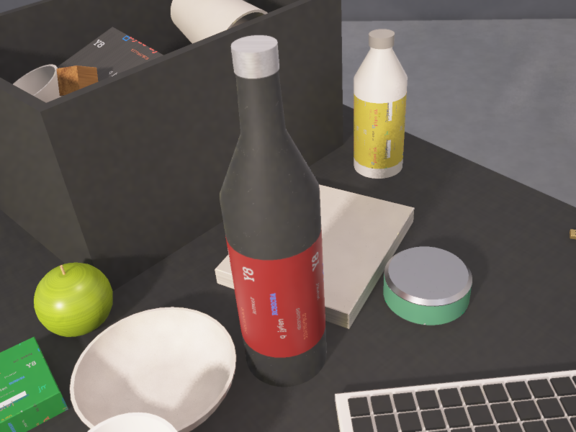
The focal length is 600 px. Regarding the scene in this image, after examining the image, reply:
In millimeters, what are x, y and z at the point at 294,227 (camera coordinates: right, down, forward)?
(5, 8, 434)

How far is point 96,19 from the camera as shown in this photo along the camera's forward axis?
0.827m

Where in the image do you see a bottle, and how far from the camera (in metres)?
[273,228], 0.429 metres

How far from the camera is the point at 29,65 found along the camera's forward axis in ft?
2.572

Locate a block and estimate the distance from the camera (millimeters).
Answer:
(75,78), 668 millimeters

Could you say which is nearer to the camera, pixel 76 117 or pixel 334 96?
pixel 76 117

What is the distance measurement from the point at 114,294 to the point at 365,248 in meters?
0.274

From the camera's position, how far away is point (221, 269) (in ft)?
2.084

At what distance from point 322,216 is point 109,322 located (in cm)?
26.0

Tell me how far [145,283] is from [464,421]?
0.358 m

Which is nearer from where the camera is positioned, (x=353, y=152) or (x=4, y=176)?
(x=4, y=176)

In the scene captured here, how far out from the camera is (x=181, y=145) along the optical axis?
64.4cm

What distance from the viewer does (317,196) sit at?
444 millimetres

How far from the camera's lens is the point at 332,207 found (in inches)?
27.98

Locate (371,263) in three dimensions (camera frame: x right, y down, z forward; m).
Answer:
(0.087, 0.049, 0.628)

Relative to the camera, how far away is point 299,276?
1.520 ft

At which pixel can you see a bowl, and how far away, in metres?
[155, 369], 0.558 metres

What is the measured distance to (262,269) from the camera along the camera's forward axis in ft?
1.488

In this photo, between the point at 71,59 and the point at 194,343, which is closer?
the point at 194,343

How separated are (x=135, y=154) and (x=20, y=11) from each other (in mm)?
302
